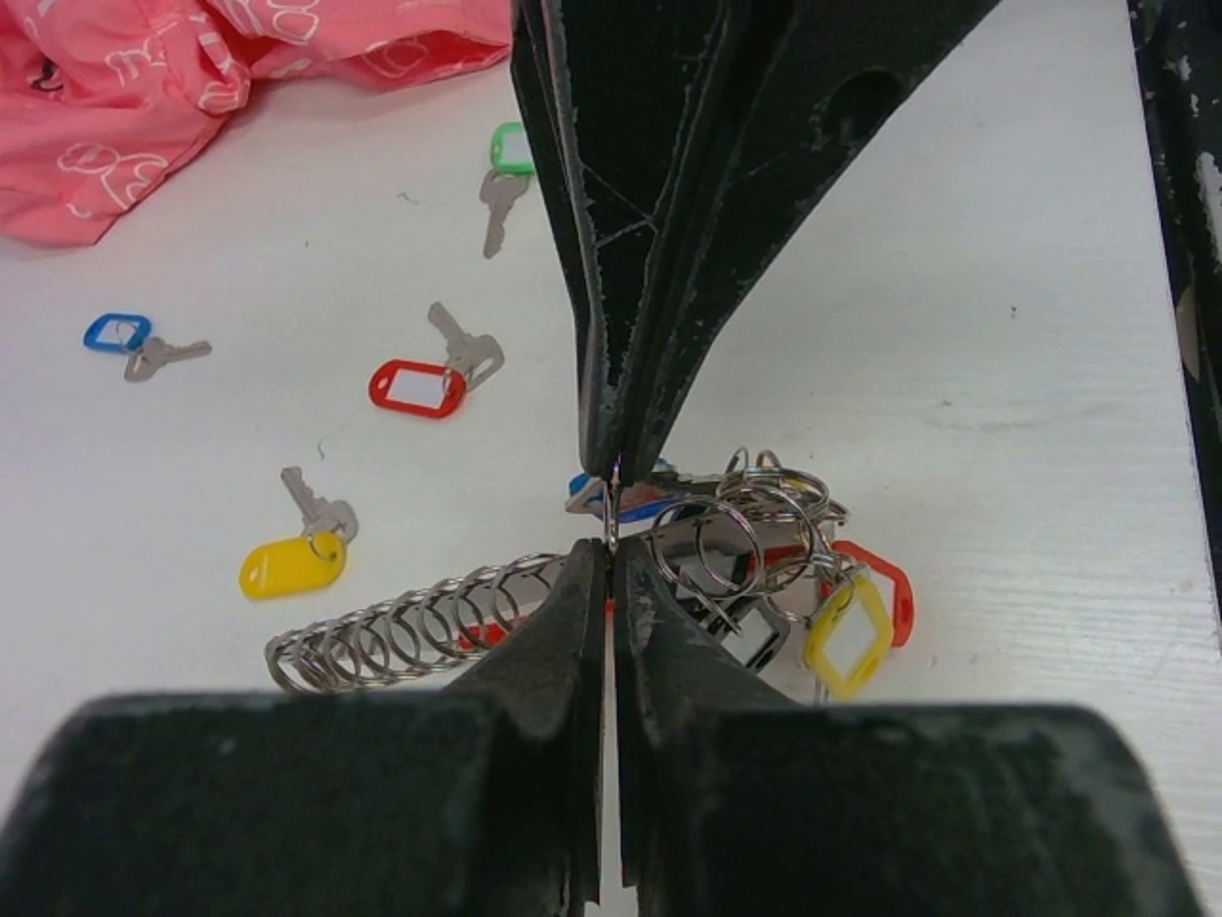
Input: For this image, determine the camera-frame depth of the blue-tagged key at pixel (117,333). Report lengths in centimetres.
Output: 38.7 cm.
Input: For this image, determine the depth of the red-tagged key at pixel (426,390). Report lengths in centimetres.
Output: 30.3 cm.
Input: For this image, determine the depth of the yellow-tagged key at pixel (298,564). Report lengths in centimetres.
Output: 28.3 cm.
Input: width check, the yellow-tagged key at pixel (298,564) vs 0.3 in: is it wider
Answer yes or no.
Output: Yes.
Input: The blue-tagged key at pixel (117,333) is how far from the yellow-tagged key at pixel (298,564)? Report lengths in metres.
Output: 0.205 m.
